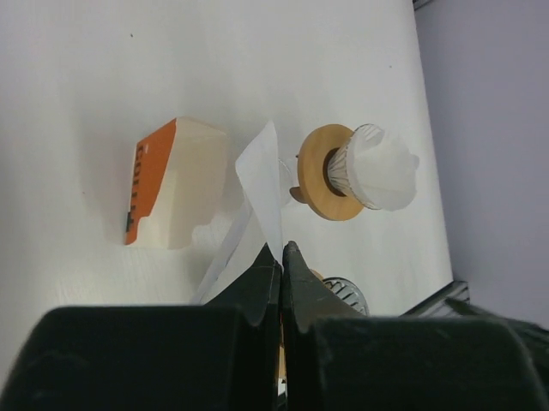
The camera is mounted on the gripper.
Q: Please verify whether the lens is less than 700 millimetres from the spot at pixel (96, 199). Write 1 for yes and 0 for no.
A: 1
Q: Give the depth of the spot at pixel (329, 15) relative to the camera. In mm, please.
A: Approximately 621 millimetres.
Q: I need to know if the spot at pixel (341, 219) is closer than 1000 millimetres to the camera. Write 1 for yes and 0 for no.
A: 1
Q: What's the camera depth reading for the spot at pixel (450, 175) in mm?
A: The depth is 851 millimetres.
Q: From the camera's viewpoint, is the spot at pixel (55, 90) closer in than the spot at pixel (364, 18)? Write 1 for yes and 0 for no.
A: 1
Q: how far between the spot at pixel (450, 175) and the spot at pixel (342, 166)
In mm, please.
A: approx 620 millimetres
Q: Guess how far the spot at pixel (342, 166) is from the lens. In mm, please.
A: 356 millimetres or so.
